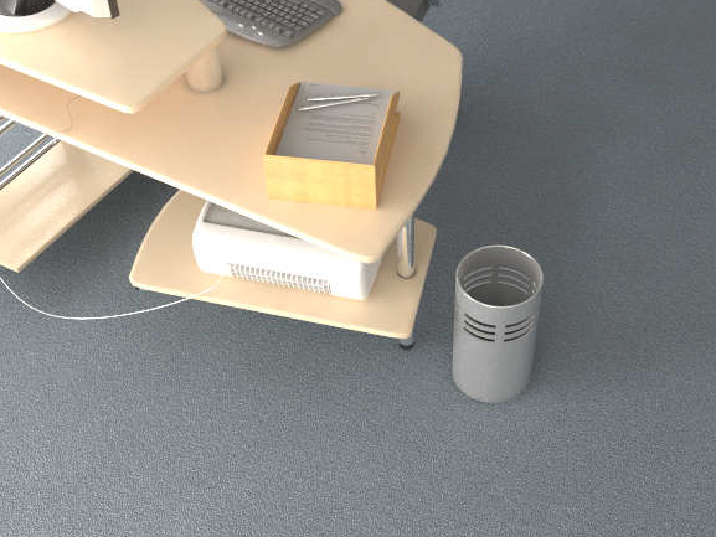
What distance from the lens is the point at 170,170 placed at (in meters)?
2.37

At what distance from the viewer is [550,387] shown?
112 inches

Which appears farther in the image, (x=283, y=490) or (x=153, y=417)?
(x=153, y=417)

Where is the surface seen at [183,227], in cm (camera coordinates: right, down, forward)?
(-45, -10, 290)

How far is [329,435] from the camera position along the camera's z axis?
9.06 ft

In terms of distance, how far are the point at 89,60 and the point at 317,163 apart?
564 millimetres

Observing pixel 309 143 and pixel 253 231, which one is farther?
pixel 253 231

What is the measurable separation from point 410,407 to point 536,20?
5.92 feet

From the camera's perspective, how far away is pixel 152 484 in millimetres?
2684

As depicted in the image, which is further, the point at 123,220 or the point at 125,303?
the point at 123,220

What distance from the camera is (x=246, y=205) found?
229 cm

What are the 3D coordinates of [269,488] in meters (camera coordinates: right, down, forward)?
(-0.21, 0.53, 2.66)

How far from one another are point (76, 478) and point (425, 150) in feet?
3.86

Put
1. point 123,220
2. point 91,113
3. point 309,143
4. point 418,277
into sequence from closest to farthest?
point 309,143
point 91,113
point 418,277
point 123,220

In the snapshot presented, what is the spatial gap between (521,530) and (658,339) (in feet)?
2.36

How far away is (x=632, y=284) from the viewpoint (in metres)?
3.09

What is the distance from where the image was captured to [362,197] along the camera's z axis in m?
2.25

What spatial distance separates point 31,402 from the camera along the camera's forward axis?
288 centimetres

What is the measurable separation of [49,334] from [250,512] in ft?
2.70

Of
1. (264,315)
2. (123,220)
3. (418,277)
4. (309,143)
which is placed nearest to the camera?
(309,143)

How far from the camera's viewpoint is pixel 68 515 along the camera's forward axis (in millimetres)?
2632

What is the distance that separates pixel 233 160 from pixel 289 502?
2.74 ft

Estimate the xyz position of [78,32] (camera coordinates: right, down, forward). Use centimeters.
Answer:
(-60, -51, 245)
